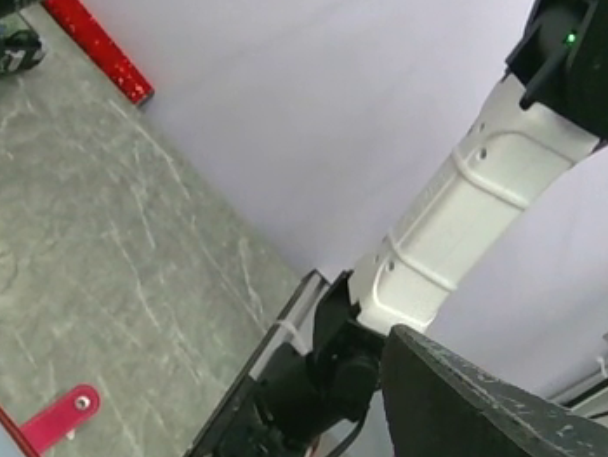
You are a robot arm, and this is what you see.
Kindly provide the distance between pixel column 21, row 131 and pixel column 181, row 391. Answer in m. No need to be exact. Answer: The segment joining pixel column 21, row 131 and pixel column 181, row 391 has a length of 0.28 meters.
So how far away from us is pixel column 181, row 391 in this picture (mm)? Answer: Pixel column 181, row 391 sits 534 millimeters from the camera.
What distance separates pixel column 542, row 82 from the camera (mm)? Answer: Seen from the camera, pixel column 542, row 82 lies at a depth of 414 millimeters.
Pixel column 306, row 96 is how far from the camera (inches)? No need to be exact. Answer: Looking through the camera, pixel column 306, row 96 is about 31 inches away.
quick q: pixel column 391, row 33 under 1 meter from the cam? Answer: Yes.
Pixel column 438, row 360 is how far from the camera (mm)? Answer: The depth of pixel column 438, row 360 is 119 millimeters.
